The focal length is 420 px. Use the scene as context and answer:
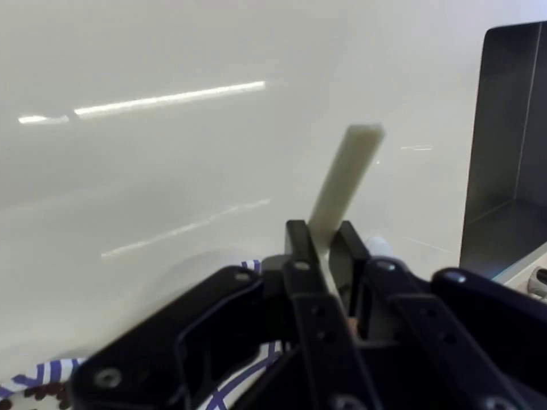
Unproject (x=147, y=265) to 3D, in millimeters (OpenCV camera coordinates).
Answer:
(-93, 45, 302)

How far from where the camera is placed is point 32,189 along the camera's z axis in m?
0.241

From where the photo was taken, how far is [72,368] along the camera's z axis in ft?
0.890

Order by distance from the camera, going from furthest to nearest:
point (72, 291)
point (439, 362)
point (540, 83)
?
point (540, 83), point (72, 291), point (439, 362)

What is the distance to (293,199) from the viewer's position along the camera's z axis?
1.241 ft

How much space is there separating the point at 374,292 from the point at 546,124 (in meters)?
1.083

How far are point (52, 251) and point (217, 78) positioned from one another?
6.43 inches

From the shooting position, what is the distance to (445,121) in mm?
496

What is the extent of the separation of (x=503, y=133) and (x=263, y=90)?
32.70 inches

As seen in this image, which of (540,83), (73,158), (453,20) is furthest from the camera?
(540,83)

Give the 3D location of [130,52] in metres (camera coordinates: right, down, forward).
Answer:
(-0.090, -0.096, 0.256)

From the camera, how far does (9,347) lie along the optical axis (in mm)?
254

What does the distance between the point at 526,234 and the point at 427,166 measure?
0.550 metres

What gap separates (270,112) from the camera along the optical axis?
0.336 metres

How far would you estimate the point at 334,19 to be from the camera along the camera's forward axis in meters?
0.352

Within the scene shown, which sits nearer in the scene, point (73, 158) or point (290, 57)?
point (73, 158)

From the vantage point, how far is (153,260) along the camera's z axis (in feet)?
0.997

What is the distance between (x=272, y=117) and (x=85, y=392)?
285mm

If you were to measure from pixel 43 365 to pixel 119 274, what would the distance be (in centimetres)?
7.6

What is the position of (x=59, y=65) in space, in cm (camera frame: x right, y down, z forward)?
(-12.4, -8.1, 23.3)

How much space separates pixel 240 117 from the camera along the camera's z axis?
1.049ft

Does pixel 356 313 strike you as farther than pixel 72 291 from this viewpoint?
No
